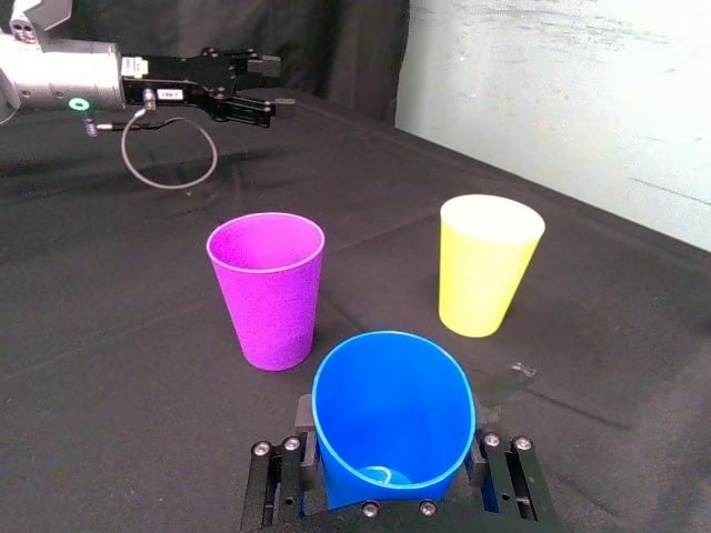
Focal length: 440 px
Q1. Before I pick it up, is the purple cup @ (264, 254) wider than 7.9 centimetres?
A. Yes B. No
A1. B.

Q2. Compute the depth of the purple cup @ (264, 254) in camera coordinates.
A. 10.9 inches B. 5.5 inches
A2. A.

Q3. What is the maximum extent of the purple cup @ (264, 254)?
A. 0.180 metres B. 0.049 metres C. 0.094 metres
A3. C.

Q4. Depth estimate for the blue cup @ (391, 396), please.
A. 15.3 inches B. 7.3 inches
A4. B.

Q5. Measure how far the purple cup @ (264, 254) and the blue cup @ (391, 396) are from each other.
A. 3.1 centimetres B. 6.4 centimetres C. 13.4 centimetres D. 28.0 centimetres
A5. C.

